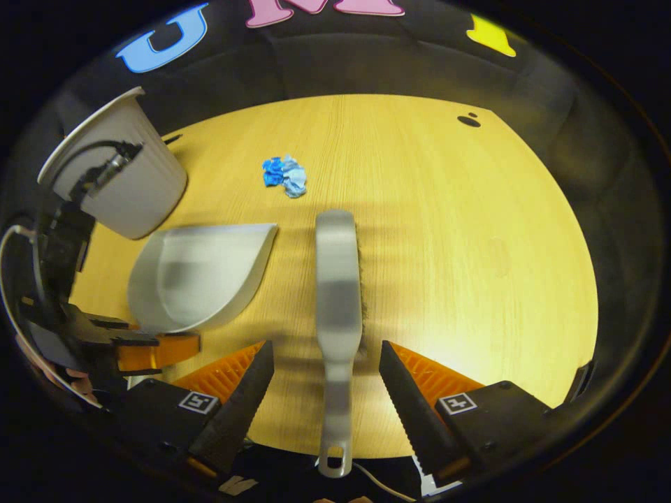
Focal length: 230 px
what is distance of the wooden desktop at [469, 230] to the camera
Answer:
23.7cm.
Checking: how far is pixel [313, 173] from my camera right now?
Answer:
30.4cm.
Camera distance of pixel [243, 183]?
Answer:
31.4cm.
